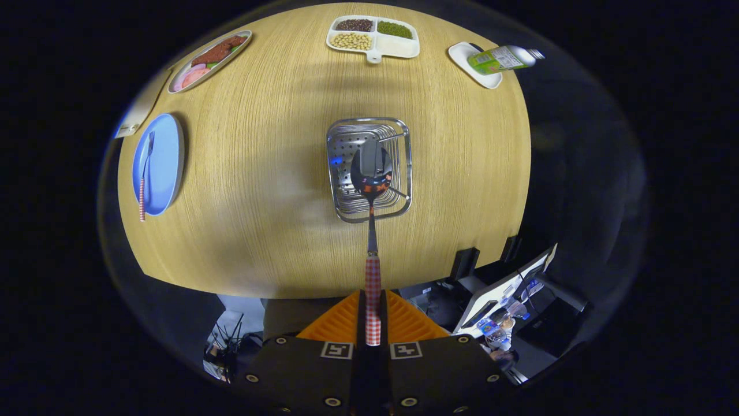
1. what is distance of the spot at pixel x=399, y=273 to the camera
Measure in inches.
About 13.0 inches
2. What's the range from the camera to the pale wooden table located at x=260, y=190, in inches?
About 8.8 inches
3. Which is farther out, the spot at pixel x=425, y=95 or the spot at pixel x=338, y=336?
The spot at pixel x=425, y=95
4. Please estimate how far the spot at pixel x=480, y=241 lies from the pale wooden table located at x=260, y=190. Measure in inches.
About 16.6 inches
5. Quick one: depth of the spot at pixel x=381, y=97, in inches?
About 8.6 inches
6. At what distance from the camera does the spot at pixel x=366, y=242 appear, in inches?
About 11.5 inches
